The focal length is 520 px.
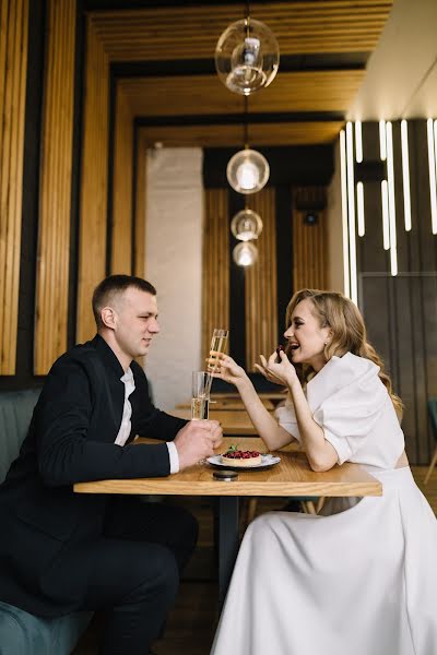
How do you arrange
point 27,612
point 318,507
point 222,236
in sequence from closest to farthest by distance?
point 27,612, point 318,507, point 222,236

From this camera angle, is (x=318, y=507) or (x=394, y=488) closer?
(x=394, y=488)

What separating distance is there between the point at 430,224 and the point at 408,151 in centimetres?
98

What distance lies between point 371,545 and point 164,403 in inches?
224

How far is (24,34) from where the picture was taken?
117 inches

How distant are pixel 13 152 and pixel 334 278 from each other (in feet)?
16.8

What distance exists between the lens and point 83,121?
425 centimetres

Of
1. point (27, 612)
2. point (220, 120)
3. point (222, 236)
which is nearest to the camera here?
point (27, 612)

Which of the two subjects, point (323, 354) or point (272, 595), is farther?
point (323, 354)

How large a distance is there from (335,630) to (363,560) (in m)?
0.22

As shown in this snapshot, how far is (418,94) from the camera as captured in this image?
5887mm

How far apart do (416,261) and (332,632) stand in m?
5.71

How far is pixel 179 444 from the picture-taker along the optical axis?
60.6 inches

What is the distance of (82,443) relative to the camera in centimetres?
144

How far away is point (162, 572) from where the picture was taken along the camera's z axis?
1.57 metres

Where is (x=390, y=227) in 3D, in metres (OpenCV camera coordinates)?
(2.18, -1.27, 6.65)

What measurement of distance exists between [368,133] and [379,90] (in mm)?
903

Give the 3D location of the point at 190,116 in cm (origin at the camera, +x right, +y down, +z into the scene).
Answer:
(-34, -257, 637)

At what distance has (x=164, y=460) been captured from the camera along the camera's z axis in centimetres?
149

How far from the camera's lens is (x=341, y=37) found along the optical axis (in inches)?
188

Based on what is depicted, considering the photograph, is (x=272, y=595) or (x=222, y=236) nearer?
(x=272, y=595)

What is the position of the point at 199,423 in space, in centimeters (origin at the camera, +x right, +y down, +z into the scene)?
(-6, 30, 163)

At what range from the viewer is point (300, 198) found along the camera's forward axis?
7504 millimetres
